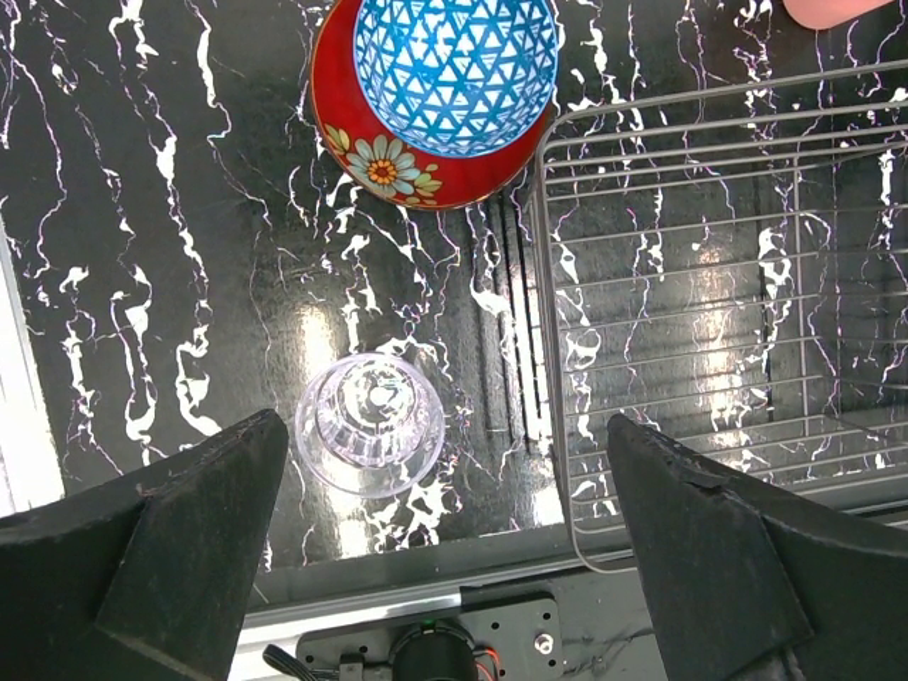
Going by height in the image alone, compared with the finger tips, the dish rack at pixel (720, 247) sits higher.
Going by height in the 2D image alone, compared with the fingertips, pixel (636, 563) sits lower.
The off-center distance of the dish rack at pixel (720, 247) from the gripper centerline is 19.7 cm to the right.
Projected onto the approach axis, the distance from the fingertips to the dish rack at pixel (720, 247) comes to 24.1 cm.
